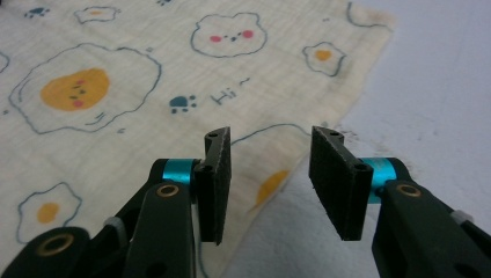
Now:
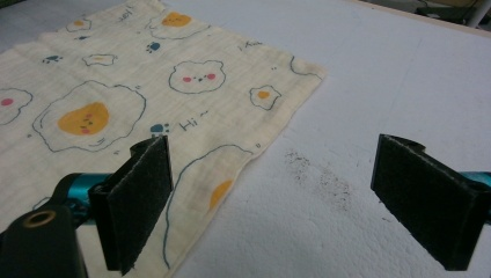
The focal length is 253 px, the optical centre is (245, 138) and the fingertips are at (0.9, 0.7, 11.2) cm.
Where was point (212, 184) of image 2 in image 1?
[261, 173]
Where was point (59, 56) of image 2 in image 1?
[45, 8]
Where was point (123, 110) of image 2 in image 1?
[130, 78]
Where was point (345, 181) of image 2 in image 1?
[407, 160]
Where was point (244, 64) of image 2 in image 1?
[287, 15]
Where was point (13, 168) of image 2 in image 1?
out of view
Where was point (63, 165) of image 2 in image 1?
[53, 150]
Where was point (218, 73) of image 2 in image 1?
[255, 29]
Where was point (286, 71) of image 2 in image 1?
[342, 23]
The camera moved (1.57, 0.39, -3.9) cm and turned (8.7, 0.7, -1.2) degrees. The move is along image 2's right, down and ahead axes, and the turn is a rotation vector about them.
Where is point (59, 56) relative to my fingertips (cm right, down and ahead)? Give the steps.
Same point in image 1: (45, 8)
Lens distortion: small
Without the rotation = (45, 8) rotated by (-8.7, -0.7, 1.2) degrees = (55, 49)
Disparity in y = 49 − 56 = -7 px, too small to triangulate
Depth ≈ 25.5 cm
Right of the camera ≈ -19.0 cm
Down from the camera ≈ -8.4 cm
Offset = (right, down, depth) − fingertips = (-19.0, -8.4, 25.5) − (0.9, 0.7, 11.2) = (-19.9, -9.1, 14.3) cm
Would closing now pinch that exact spot? no
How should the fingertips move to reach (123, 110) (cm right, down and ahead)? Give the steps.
Same point in image 1: (130, 78)
Lens distortion: small
Without the rotation = (130, 78) rotated by (-8.7, -0.7, 1.2) degrees = (130, 115)
Disparity in x = 130 − 123 = 7 px, too small to triangulate
Depth ≈ 20.3 cm
Right of the camera = (x − centre x) × depth / focal length = (123 − 245) × 20.3 / 253 = -9.8 cm
Down from the camera = (y − centre y) × depth / focal length = (110 − 138) × 20.3 / 253 = -2.2 cm
Offset = (right, down, depth) − fingertips = (-9.8, -2.2, 20.3) − (0.9, 0.7, 11.2) = (-10.7, -2.9, 9.1) cm
Would closing now pinch that exact spot? no
